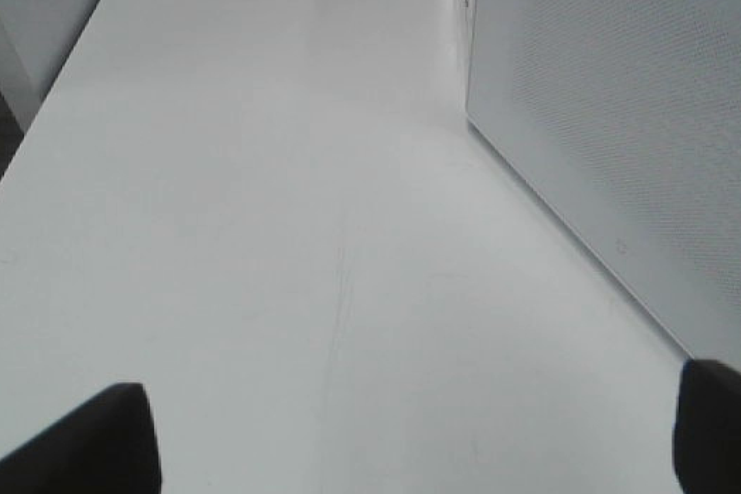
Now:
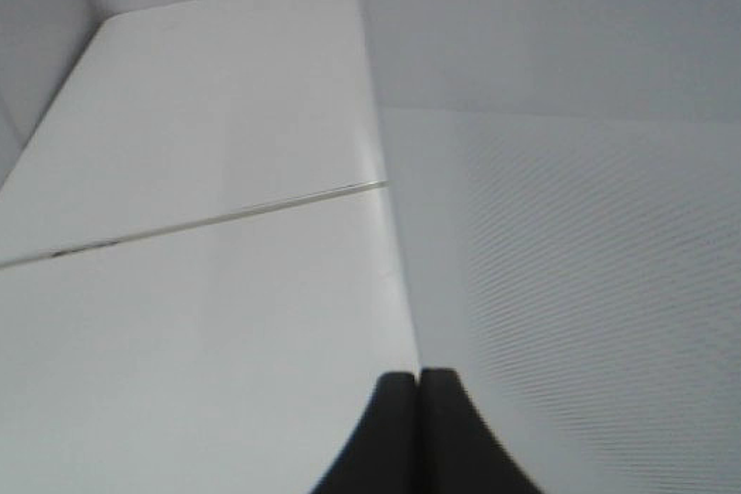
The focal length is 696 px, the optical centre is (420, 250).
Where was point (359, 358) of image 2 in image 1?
[418, 93]
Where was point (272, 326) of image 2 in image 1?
[356, 58]
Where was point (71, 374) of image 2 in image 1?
[205, 56]
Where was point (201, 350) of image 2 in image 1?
[302, 62]
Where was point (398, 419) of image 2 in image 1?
on the gripper
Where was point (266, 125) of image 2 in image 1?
out of view
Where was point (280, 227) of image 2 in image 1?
out of view
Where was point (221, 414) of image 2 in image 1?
[315, 105]
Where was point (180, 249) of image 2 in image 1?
out of view
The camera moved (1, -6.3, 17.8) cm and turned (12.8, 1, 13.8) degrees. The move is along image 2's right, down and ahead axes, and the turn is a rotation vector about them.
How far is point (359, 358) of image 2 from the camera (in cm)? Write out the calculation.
Match in image 1: (418, 93)
Lens distortion: small
Without the rotation = (418, 93) rotated by (-12.8, -1, -13.8) degrees = (388, 256)
Parallax in y = 256 − 358 = -102 px
Pixels from centre = 256 − 250 = 6 px
Depth = (focal length × move down − pixels from centre × move ahead) ÷ parallax = (696 × (-6.3) − 6 × 17.8) ÷ (-102) = (-4384.8 − 106.8) ÷ (-102) = -4491.6 ÷ (-102) = 44.0 cm
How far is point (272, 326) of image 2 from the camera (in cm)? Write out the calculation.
Match in image 1: (356, 58)
Lens distortion: small
Without the rotation = (356, 58) rotated by (-12.8, -1, -13.8) degrees = (322, 238)
Parallax in y = 238 − 326 = -88 px
Pixels from centre = 238 − 250 = -12 px
Depth = (focal length × move down − pixels from centre × move ahead) ÷ parallax = (696 × (-6.3) − (-12) × 17.8) ÷ (-88) = (-4384.8 − (-213.6)) ÷ (-88) = -4171.2 ÷ (-88) = 47.4 cm
